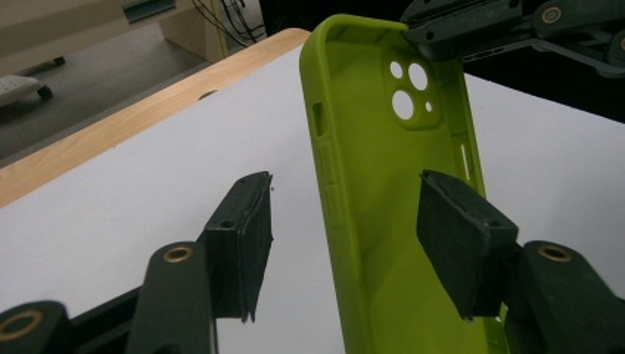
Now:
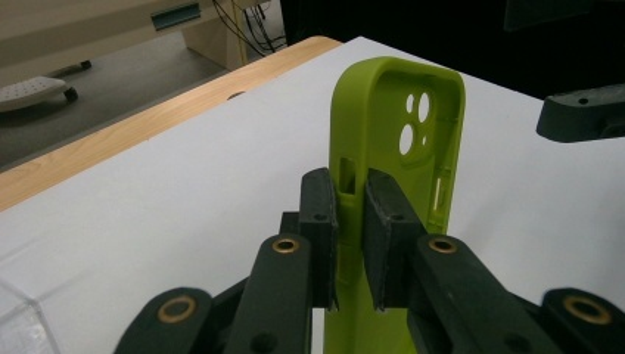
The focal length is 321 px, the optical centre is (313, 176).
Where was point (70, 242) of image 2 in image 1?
[32, 261]
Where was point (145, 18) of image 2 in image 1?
[116, 11]
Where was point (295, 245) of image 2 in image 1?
on the gripper
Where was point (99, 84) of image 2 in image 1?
[75, 81]
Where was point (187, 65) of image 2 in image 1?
[166, 58]
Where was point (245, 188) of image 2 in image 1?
[215, 194]
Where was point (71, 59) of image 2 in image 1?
[41, 57]
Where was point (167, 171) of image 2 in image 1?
[135, 180]
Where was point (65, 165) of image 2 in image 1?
[29, 177]
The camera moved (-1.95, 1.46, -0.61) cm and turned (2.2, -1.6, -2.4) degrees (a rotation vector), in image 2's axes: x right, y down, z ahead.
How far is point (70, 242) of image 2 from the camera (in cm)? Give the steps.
In image 1: (32, 261)
Lens distortion: small
With the camera's turn undone = (32, 261) rotated by (-2.2, 1.6, 2.4) degrees = (41, 261)
Shift in x = 41 - 70 = -29 px
Pixels from centre = 41 - 313 = -272 px
Depth = (focal length × move right - pixels from centre × move ahead) / shift = (321 × (-1.95) - (-272) × (-0.61)) / (-29) = (-625.95 - 165.92) / (-29) = -791.87 / (-29) = 27.3 cm
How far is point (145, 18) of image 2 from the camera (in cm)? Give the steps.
In image 1: (116, 11)
Lens distortion: small
With the camera's turn undone = (116, 11) rotated by (-2.2, 1.6, 2.4) degrees = (138, 21)
Shift in x = 138 - 145 = -7 px, too small to triangulate
Depth ≈ 125.5 cm
